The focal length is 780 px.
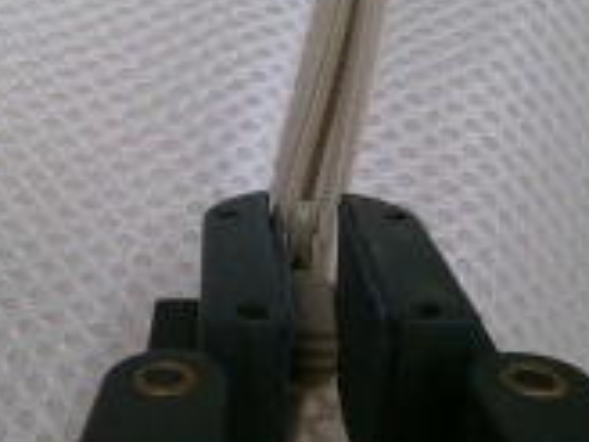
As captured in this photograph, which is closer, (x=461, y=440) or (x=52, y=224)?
(x=461, y=440)

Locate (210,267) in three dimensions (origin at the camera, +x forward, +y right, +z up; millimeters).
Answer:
(93, -10, -6)

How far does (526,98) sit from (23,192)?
0.323 ft

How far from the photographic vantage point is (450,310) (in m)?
0.082

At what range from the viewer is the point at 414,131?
0.146 metres

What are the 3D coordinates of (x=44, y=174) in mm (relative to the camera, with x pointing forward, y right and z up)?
(130, -42, 8)

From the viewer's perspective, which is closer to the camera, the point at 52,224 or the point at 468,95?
the point at 52,224

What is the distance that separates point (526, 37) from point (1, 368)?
0.121m

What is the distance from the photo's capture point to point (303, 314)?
0.108m

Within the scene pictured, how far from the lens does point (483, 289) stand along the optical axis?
13.4cm

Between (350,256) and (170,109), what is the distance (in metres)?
0.060

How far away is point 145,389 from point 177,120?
0.078 metres

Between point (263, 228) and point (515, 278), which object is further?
point (515, 278)

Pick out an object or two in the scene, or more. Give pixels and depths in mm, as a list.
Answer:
- zipper (353, 30): 154 mm

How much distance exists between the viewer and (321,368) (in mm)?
106

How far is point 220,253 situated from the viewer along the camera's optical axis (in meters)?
0.096

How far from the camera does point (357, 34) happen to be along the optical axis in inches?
6.04

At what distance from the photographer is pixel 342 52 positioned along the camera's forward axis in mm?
151
